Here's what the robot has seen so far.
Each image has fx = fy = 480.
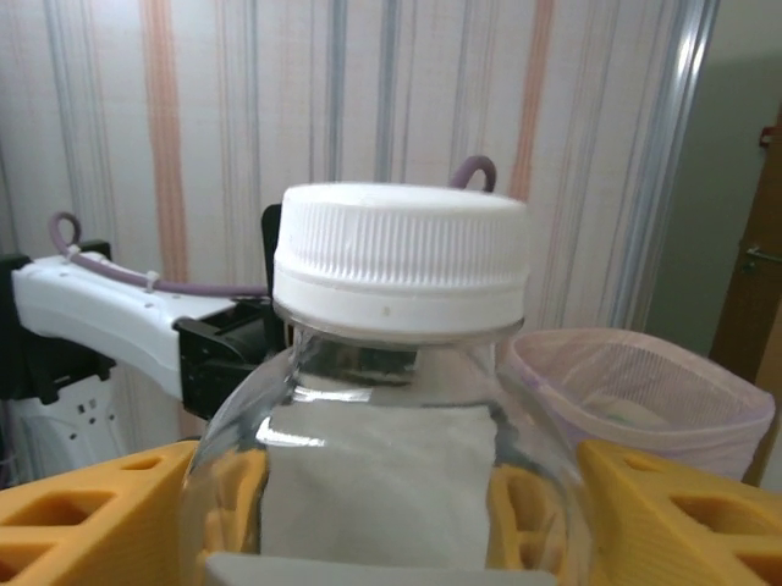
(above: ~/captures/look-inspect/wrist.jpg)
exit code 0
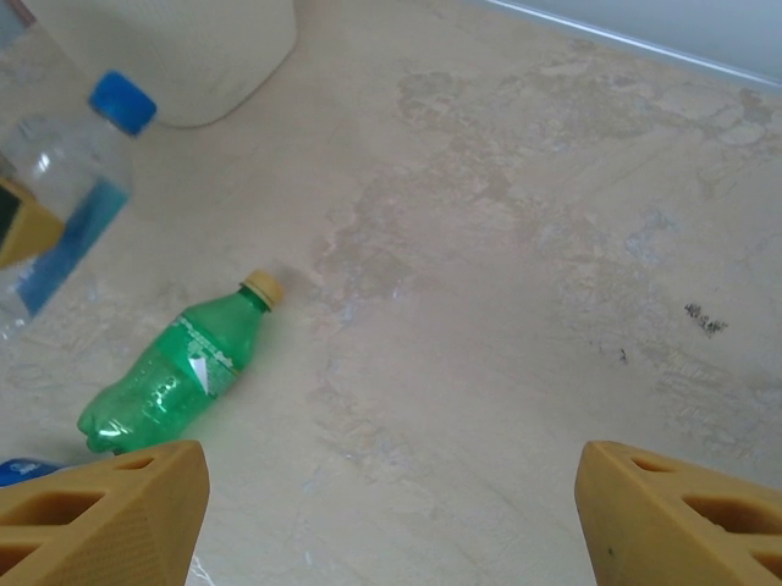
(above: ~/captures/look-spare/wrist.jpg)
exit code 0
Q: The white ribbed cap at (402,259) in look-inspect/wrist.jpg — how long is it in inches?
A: ~2 in
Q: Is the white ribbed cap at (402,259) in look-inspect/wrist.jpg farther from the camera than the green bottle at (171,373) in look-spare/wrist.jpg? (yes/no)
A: no
